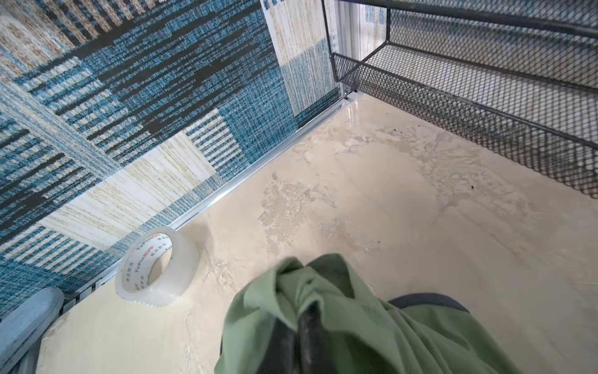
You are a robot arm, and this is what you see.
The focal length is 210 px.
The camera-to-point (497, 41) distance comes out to 25.6 cm.
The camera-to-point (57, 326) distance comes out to 33.0 cm.
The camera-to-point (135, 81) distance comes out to 29.9 cm.
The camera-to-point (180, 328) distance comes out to 27.6 cm.
